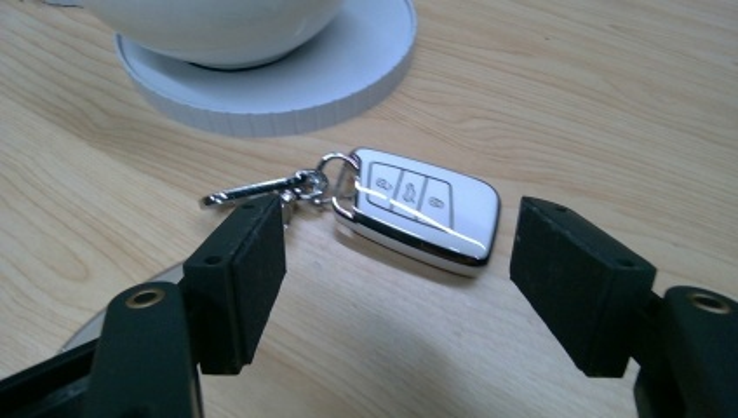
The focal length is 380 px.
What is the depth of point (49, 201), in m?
0.160
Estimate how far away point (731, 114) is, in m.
0.210
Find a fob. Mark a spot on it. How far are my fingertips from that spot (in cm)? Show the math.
Where the fingertips would meet: pixel (398, 230), depth ~ 11.2 cm
Fob: pixel (422, 208), depth ~ 14.6 cm
Forward = object depth - fingertip depth = 14.6 - 11.2 = 3.4 cm
Right of the fingertips ~ 1.2 cm
Down from the fingertips ~ -0.7 cm
Straight-line distance = sqrt(forward**2 + right**2 + down**2) = sqrt(3.4**2 + 1.2**2 + (-0.7)**2) = 3.7 cm
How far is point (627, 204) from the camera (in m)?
0.173
